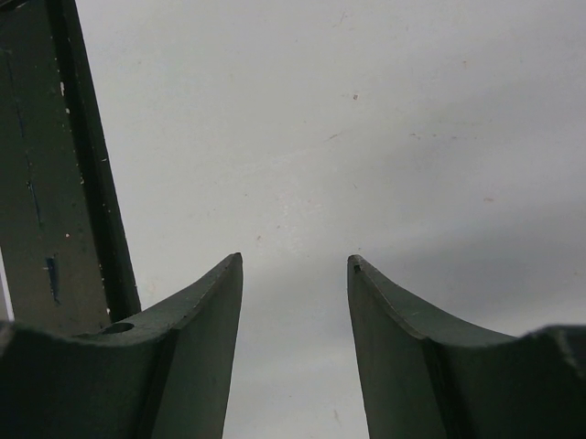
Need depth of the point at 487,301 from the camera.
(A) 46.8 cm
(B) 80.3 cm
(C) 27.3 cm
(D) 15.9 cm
C

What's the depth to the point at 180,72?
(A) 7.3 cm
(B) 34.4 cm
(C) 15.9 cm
B

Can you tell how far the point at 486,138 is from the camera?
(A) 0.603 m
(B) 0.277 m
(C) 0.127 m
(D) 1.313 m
B

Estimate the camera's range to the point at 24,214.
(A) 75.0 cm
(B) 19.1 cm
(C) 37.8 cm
C

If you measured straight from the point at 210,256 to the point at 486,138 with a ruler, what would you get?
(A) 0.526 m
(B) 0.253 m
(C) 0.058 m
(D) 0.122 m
B

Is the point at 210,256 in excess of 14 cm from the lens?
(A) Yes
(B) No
A

